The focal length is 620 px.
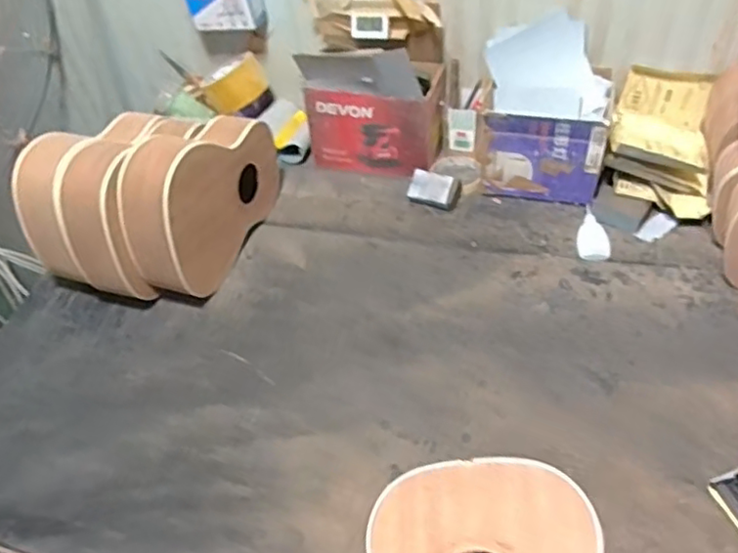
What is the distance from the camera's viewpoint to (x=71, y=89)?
4.012ft

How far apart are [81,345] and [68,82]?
2.085ft

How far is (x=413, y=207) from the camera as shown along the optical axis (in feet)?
3.076

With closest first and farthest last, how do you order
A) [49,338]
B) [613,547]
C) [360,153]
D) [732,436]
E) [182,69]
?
1. [613,547]
2. [732,436]
3. [49,338]
4. [360,153]
5. [182,69]

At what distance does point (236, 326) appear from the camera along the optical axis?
2.677 feet

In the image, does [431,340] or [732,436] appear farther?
[431,340]

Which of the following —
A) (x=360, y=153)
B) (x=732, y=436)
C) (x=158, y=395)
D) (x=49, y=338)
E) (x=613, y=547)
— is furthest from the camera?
(x=360, y=153)

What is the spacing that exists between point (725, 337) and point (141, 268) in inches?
28.46

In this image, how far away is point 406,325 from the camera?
2.609 ft

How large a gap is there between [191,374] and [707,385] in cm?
60.1

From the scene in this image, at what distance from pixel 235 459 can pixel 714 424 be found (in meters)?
0.518

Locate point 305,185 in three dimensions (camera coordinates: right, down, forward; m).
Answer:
(-0.102, -0.147, 1.003)

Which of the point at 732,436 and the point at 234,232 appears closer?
the point at 732,436

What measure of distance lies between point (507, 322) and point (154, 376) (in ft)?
1.454

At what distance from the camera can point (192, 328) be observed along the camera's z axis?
2.696 ft

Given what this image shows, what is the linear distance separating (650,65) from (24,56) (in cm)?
107.6

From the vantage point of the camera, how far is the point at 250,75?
101.5cm

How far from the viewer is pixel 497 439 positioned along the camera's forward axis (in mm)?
675

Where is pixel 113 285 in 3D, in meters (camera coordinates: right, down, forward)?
(-0.324, 0.012, 0.793)

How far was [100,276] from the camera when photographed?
788 mm

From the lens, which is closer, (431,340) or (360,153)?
(431,340)

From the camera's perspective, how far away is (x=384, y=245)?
0.891m

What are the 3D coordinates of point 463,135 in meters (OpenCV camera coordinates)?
(0.147, -0.219, 0.968)
